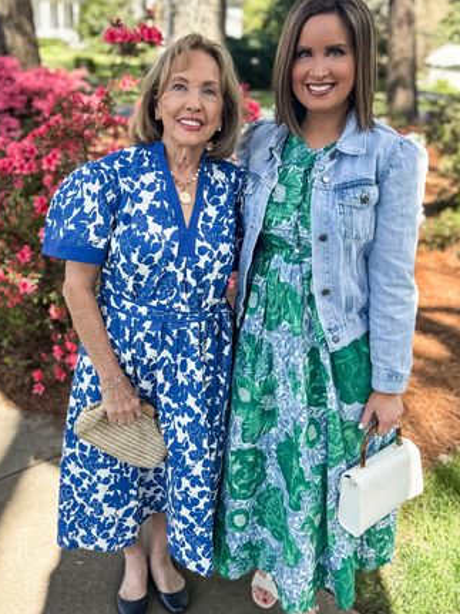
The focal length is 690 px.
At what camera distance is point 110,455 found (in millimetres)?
2001

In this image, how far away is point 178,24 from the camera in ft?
15.1

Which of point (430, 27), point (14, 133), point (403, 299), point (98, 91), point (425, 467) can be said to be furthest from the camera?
point (430, 27)

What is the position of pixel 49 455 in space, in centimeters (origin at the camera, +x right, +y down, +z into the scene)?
(-81, 67, 312)

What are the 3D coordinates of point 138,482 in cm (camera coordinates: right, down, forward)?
(-28, 54, 216)

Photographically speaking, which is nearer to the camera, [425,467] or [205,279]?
[205,279]

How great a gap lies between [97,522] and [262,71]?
2276 centimetres

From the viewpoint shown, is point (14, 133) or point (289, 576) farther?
point (14, 133)

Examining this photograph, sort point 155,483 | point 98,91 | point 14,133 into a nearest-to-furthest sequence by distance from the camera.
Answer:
point 155,483
point 98,91
point 14,133

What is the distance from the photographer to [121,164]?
1809 mm

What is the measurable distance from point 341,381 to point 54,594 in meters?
1.27

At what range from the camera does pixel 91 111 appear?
3795mm

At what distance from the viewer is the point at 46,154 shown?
12.1 ft

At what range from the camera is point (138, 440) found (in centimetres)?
194

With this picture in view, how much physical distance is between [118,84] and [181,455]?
2.64m

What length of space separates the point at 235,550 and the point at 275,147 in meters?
1.22

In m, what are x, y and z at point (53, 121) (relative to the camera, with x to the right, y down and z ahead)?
(-0.95, -1.00, 3.67)

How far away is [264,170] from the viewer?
187 cm

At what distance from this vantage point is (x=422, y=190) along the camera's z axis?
1.77m

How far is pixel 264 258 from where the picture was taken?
1.89 meters

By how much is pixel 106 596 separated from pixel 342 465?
1.01 metres

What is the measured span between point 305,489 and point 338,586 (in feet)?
1.15

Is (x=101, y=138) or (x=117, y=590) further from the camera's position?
(x=101, y=138)
